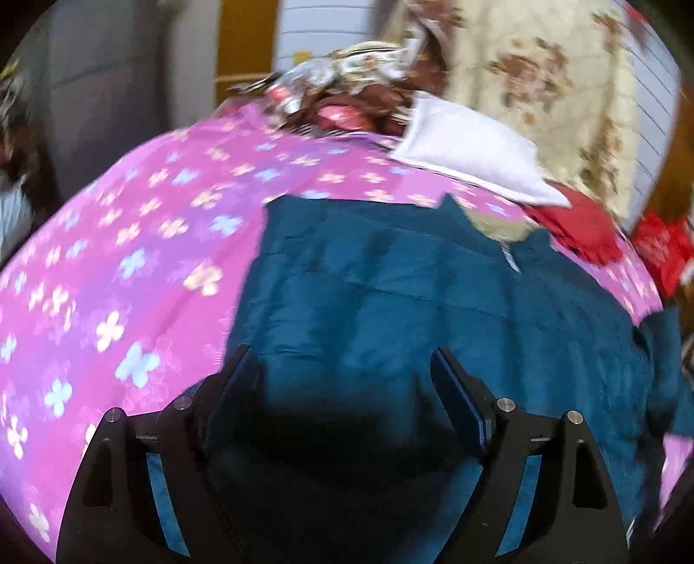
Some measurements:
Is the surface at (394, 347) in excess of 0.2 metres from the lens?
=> No
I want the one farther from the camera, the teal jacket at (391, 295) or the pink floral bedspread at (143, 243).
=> The pink floral bedspread
